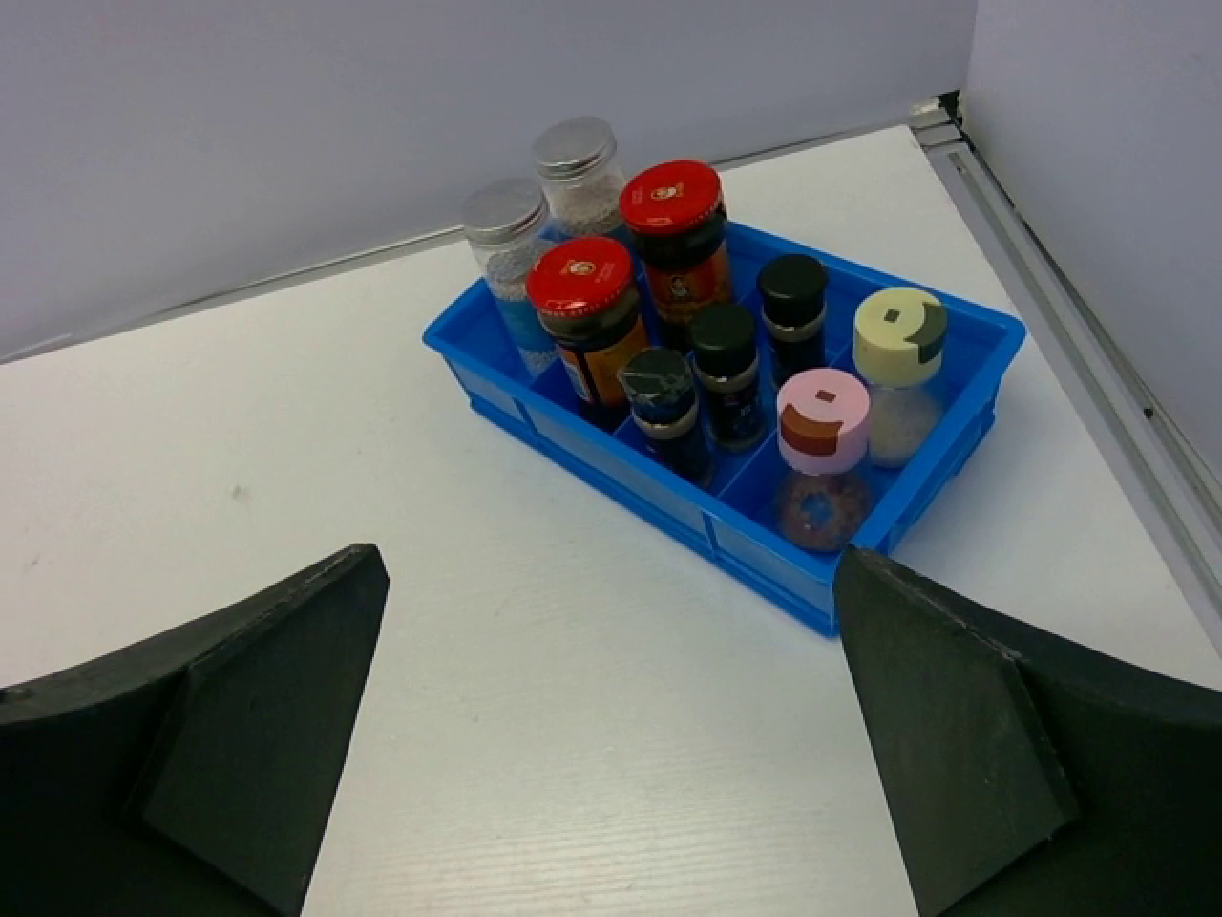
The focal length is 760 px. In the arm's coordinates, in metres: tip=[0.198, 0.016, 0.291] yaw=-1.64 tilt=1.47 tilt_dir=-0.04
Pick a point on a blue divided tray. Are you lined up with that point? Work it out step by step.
Blue divided tray: pixel (722, 520)
Going straight down, the gripper lands at: (751, 820)
Offset right in the picture ~ 0.006 m (measured in the arm's xy plane; from this camera angle, the point appears left of the landing spot)
Offset up in the picture ~ 0.130 m
Picture right, in the arm's axes = (cos(yaw), sin(yaw)) = (cos(-1.64), sin(-1.64)) = (-0.069, -0.998)
Picture up, in the arm's axes = (-sin(yaw), cos(yaw)) = (0.998, -0.069)
Move = offset right * picture right + offset up * picture up = 0.006 * (-0.069, -0.998) + 0.130 * (0.998, -0.069) = (0.129, -0.015) m
New position = tip + move = (0.198, 0.016) + (0.129, -0.015) = (0.327, 0.001) m
Distance to move = sqrt(0.129**2 + (-0.015)**2) = 0.130 m
Lined up (within 0.02 m)? 0.130 >= 0.02, so no
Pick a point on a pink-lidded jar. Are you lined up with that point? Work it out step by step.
Pink-lidded jar: pixel (821, 402)
Going straight down, the gripper lands at: (751, 820)
Offset right in the picture ~ 0.063 m
Offset up in the picture ~ 0.175 m
Picture right, in the arm's axes = (cos(yaw), sin(yaw)) = (cos(-1.64), sin(-1.64)) = (-0.069, -0.998)
Picture up, in the arm's axes = (-sin(yaw), cos(yaw)) = (0.998, -0.069)
Move = offset right * picture right + offset up * picture up = 0.063 * (-0.069, -0.998) + 0.175 * (0.998, -0.069) = (0.170, -0.075) m
New position = tip + move = (0.198, 0.016) + (0.170, -0.075) = (0.368, -0.059) m
Distance to move = sqrt(0.170**2 + (-0.075)**2) = 0.186 m
Lined up (within 0.02 m)? 0.186 >= 0.02, so no
